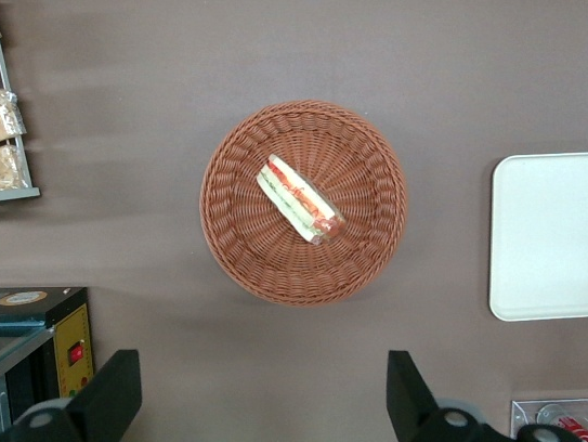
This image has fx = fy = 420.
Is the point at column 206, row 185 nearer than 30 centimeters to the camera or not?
nope
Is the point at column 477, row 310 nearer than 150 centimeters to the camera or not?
yep
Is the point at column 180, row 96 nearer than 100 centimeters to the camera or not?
yep
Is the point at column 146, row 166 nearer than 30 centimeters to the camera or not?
nope
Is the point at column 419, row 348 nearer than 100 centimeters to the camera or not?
yep
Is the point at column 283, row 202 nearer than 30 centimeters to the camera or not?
nope
